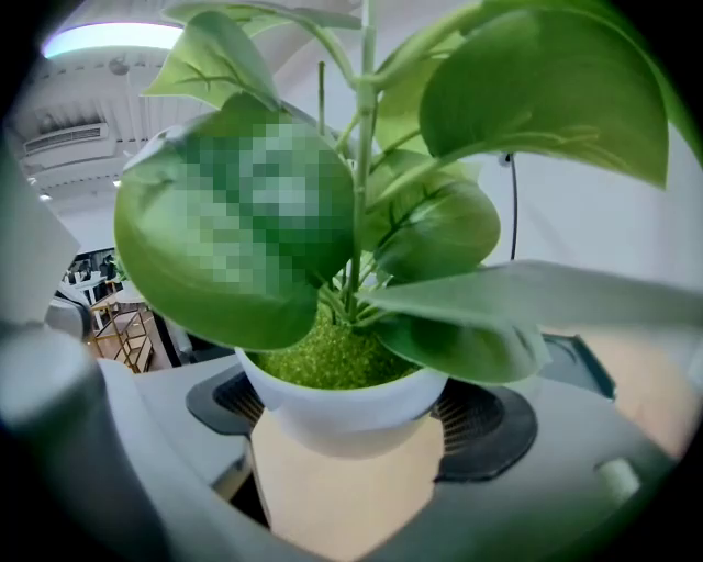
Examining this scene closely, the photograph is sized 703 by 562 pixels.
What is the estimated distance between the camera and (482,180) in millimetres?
423

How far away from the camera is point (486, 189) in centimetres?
42.2

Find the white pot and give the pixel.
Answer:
(341, 408)
